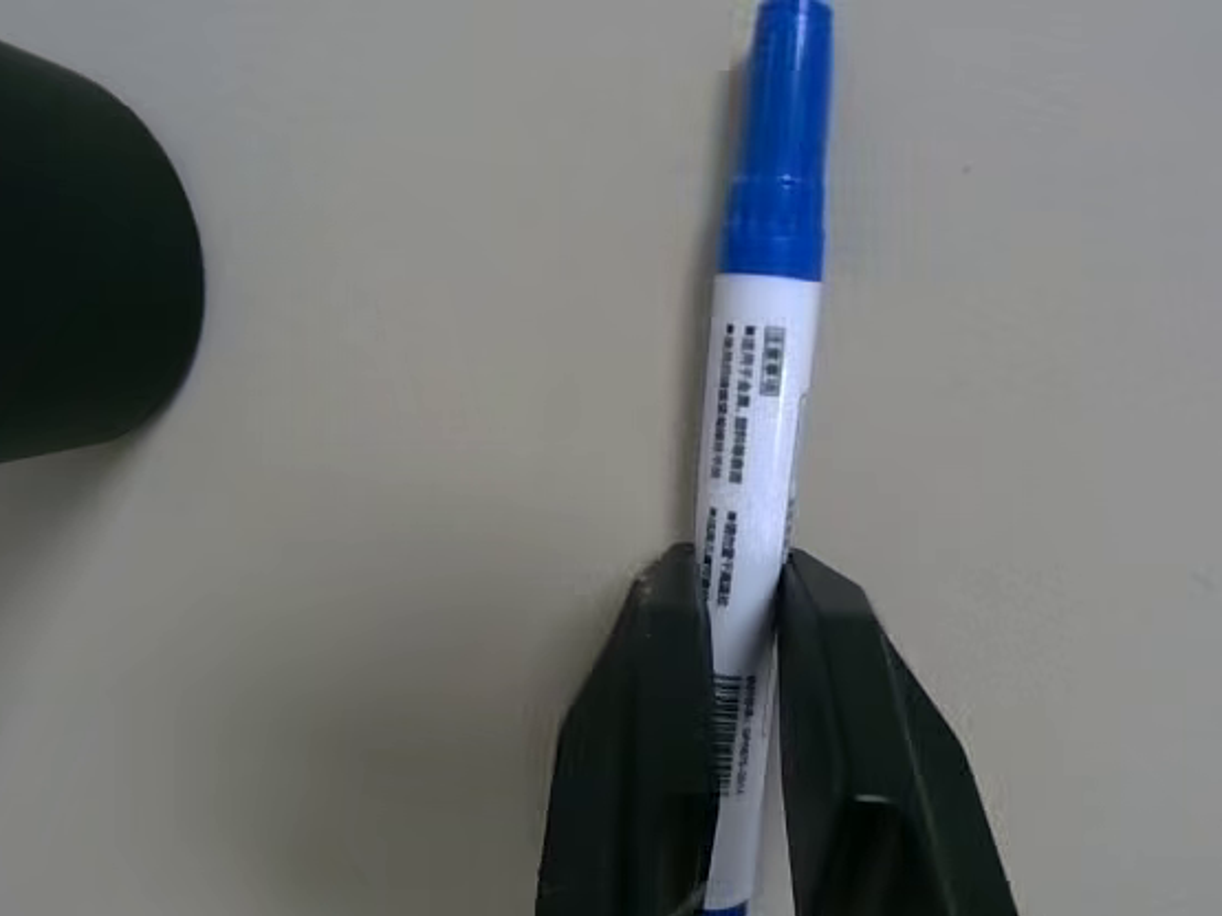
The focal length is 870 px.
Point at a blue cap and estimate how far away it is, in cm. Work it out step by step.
Position in the image: (773, 230)
Edge pixels: (743, 136), (824, 140)
Size in pixels = √((824 − 743)² + (140 − 136)²) = 81 px
Actual size ≈ 1.1 cm
Distance = focal length × actual size / size in pixels = 870 × 1.1 / 81 = 11.8 cm
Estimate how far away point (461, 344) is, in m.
0.139
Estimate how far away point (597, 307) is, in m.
0.132
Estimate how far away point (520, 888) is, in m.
0.158
